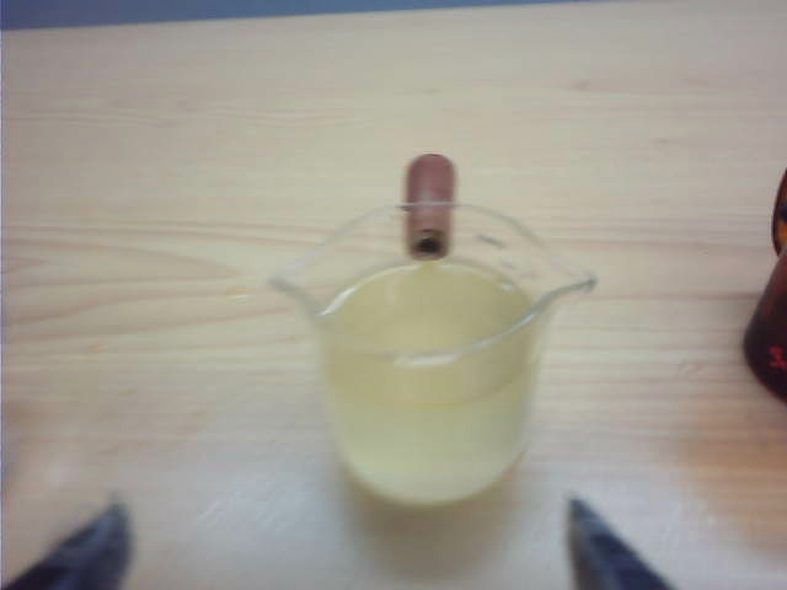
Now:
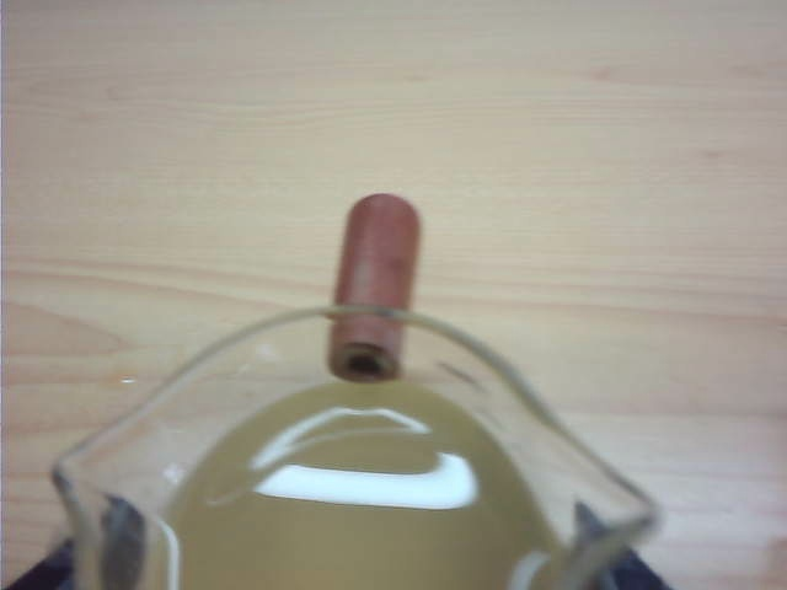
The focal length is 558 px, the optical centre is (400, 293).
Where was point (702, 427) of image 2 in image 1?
[645, 307]
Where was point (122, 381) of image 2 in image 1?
[241, 293]
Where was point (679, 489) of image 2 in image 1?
[628, 340]
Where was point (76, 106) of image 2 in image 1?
[156, 116]
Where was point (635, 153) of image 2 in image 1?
[605, 141]
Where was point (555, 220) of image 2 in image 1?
[544, 188]
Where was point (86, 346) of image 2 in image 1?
[209, 274]
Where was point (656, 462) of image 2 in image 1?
[613, 326]
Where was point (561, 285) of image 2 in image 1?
[549, 229]
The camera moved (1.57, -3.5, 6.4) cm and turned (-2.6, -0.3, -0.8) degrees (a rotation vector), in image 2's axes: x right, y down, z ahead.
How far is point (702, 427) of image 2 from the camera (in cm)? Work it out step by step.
Match in image 1: (645, 307)
Lens distortion: small
Without the rotation = (645, 307) rotated by (2.6, 0.3, 0.8) degrees = (648, 285)
Shift in y = 285 - 427 = -142 px
Pixels from centre = 285 - 293 = -8 px
Depth = (focal length * move down - pixels from centre * move ahead) / shift = (558 * (-3.5) - (-8) * 6.4) / (-142) = (-1953 - (-51.2)) / (-142) = -1901.8 / (-142) = 13.4 cm
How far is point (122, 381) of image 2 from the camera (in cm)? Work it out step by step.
Match in image 1: (241, 293)
Lens distortion: small
Without the rotation = (241, 293) rotated by (2.6, 0.3, 0.8) degrees = (244, 265)
Shift in x = 244 - 122 = 122 px
Pixels from centre = 244 - 400 = -156 px
Depth = (focal length * move right - pixels from centre * move ahead) / shift = (558 * 1.57 - (-156) * 6.4) / 122 = (876.06 - (-998.4)) / 122 = 1874.46 / 122 = 15.4 cm
